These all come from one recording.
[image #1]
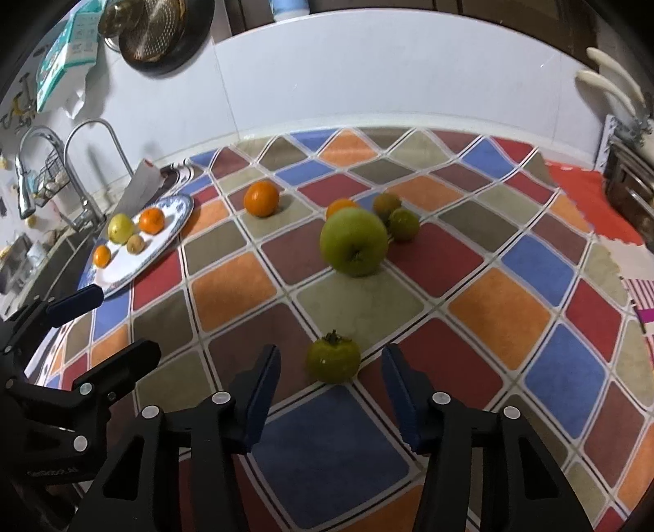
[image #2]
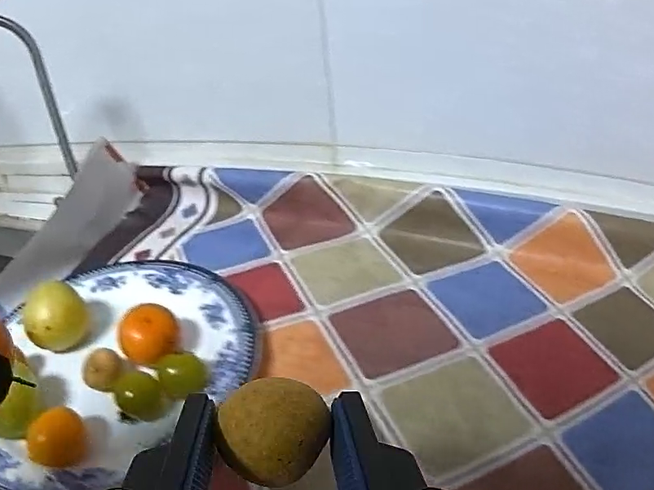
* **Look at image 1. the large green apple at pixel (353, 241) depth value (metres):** 0.162
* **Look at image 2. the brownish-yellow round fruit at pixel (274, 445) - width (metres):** 0.027
